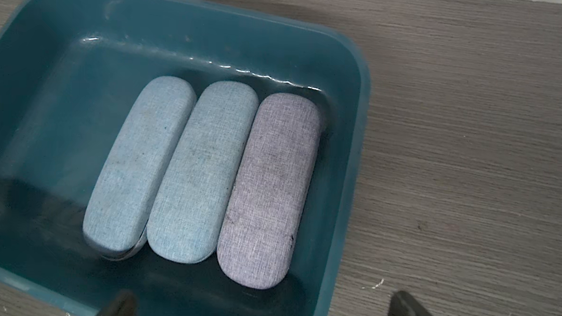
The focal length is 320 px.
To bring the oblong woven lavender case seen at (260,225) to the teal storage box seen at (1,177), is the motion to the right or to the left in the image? left
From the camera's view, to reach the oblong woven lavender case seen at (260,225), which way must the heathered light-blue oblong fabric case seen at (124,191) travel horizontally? right
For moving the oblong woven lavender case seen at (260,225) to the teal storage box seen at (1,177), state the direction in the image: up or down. up
